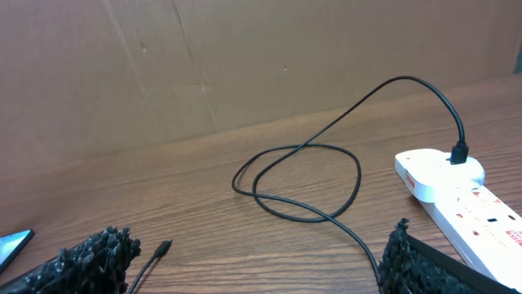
In the approach direction, what's the distance between the fingertips and the white elongated power strip seen at x=479, y=224?

About 12.5 cm.

I need to center on the white elongated power strip seen at x=479, y=224. Shift left or right?

Looks like right.

